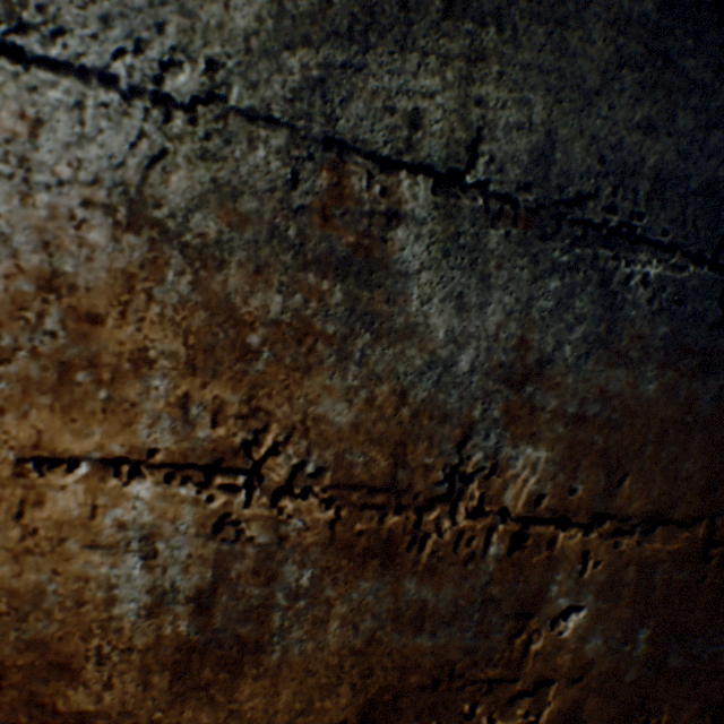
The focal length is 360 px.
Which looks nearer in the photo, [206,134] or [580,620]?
[206,134]

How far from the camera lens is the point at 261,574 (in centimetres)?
38

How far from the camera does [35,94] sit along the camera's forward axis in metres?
0.29

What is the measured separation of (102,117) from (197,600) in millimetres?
455

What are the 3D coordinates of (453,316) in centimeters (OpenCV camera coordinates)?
(10, -5, 38)

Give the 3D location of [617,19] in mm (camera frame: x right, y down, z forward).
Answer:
(268, -359, 380)

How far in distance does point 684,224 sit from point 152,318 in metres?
0.59

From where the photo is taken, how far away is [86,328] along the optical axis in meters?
0.32

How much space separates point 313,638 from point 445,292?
0.40m

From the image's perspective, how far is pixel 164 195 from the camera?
0.32m

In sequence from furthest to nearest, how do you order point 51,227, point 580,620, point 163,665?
point 580,620, point 163,665, point 51,227

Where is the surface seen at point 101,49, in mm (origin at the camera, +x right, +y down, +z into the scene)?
(-215, -258, 299)

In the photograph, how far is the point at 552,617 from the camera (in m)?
0.45

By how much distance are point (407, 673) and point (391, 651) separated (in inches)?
1.5

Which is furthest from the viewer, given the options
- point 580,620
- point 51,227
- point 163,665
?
point 580,620

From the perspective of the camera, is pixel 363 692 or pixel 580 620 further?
pixel 580 620

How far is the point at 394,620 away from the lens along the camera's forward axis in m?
0.41

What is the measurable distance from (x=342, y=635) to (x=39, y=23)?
63cm

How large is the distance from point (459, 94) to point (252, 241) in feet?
0.82

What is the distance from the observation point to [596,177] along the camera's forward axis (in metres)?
0.40

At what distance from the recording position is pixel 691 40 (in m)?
0.40

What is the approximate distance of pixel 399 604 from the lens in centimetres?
41

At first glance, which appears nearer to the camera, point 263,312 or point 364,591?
point 263,312
